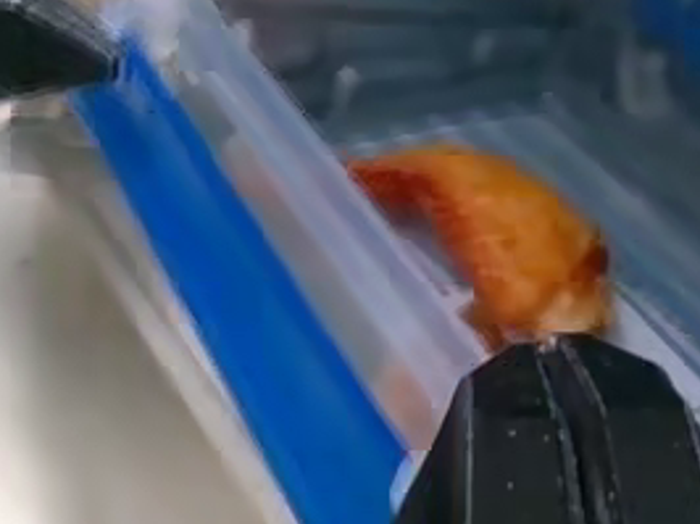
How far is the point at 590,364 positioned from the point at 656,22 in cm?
26.6

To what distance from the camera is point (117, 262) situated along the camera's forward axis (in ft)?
0.82

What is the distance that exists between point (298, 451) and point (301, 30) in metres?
0.15

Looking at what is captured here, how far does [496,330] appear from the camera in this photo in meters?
0.21

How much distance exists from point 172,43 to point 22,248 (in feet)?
0.41

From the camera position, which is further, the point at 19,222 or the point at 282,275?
the point at 19,222

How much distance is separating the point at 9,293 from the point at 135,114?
4.30 inches

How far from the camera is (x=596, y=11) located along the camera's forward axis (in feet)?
1.09

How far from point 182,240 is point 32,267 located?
121 millimetres

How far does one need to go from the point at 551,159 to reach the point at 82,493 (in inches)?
6.67

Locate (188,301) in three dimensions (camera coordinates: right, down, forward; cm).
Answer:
(-2.8, 0.7, 18.8)

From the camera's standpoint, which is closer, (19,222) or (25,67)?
(25,67)

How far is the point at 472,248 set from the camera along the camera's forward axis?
0.754ft

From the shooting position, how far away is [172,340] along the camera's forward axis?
230 mm

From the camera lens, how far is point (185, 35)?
0.630 feet

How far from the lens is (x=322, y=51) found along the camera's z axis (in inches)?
11.43

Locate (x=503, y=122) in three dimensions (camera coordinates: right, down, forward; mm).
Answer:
(50, -45, 334)

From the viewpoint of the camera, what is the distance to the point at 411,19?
0.30 metres

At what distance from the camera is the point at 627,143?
325 millimetres

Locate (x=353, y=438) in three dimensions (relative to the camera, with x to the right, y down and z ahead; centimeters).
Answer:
(0.1, 2.6, 15.2)

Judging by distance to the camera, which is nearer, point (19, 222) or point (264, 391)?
point (264, 391)
